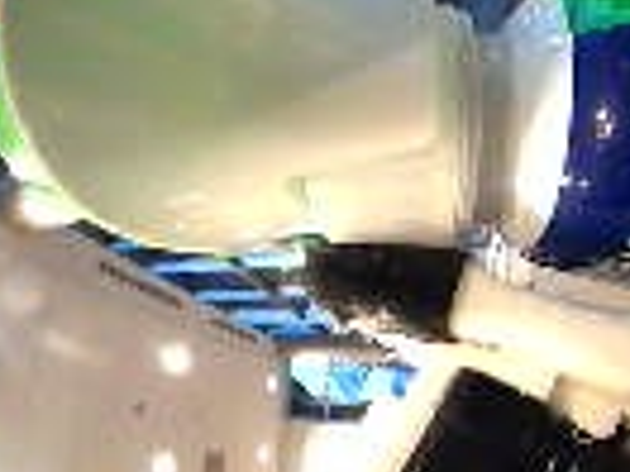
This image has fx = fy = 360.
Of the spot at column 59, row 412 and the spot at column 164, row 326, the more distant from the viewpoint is the spot at column 164, row 326.
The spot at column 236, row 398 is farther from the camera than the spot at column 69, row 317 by 2.06 meters.
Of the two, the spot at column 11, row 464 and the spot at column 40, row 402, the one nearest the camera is the spot at column 11, row 464.
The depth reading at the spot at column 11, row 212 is 2.49 meters.
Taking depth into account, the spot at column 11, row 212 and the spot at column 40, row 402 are 1.73 meters apart.
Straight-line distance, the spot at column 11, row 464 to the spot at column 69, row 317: 1.53 meters.
